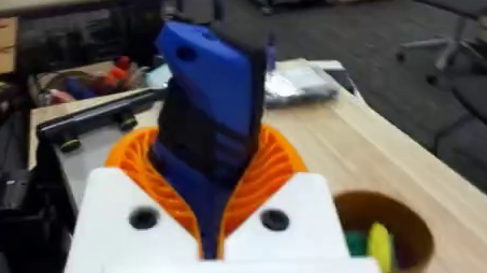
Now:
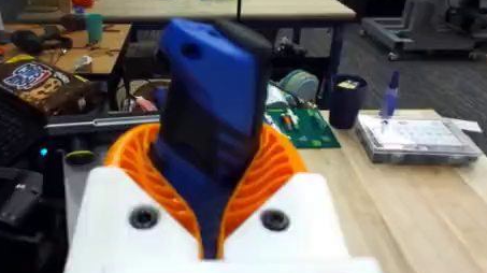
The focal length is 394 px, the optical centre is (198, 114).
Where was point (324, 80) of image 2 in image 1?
hidden
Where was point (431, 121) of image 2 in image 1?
[302, 68]
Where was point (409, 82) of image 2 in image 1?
[282, 31]
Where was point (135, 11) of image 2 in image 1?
[15, 1]
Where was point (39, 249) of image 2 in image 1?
[44, 223]
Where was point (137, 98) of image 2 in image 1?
[51, 91]
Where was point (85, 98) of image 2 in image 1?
[8, 100]
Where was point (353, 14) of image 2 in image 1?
out of view
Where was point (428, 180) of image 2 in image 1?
[307, 113]
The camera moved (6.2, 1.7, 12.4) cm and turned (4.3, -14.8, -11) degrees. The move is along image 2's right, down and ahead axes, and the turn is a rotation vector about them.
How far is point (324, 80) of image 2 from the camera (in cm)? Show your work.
Match in image 1: hidden, so can't triangulate
Depth by eye ≈ 234.6 cm
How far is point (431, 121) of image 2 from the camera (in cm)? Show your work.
Match in image 1: (302, 68)
Lens distortion: small
Without the rotation = (302, 68) rotated by (-4.3, 14.8, 11) degrees = (425, 128)
Shift in y = 128 − 121 = 7 px, too small to triangulate
Depth by eye ≈ 83.8 cm
